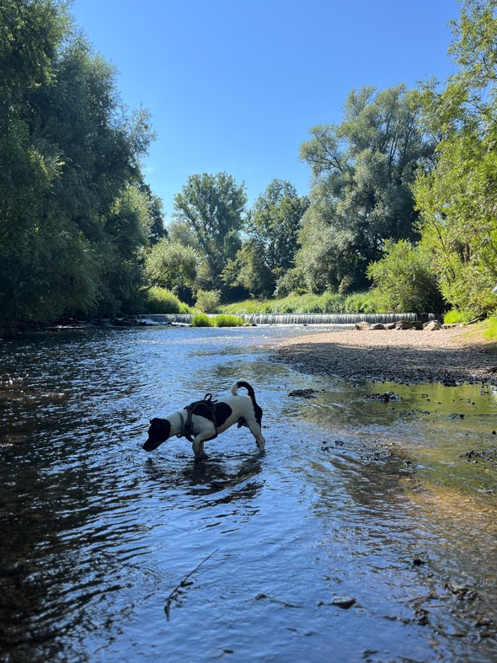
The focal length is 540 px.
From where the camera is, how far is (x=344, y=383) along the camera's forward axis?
14.0 m

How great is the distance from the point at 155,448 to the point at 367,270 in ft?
172

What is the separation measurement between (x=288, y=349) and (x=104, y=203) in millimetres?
22452

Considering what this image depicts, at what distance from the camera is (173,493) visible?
5841 millimetres

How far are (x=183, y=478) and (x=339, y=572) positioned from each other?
2.85 meters

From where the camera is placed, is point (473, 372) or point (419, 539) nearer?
point (419, 539)

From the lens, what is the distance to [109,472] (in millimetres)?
6547

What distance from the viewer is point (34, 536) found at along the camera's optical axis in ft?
15.3

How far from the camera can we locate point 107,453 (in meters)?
7.38

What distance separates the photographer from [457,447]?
756 cm

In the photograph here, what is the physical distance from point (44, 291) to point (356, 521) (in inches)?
1075

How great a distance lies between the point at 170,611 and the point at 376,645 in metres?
1.32

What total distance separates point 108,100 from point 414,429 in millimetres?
38705

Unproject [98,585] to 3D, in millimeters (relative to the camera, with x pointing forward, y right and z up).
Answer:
(3788, -1083, -1842)

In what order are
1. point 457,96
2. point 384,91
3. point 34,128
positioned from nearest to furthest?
point 457,96 → point 34,128 → point 384,91

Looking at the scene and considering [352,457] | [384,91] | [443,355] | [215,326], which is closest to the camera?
[352,457]

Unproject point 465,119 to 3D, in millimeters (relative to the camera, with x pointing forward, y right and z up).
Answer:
(25835, 10049, 9805)

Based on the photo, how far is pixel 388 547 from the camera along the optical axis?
442 centimetres

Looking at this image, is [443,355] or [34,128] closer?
[443,355]

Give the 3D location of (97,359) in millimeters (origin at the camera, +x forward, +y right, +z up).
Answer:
(19746, -5573, -1036)

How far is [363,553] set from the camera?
4.33 metres

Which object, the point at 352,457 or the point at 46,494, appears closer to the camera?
the point at 46,494

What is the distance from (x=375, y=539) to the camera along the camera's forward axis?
4578 mm
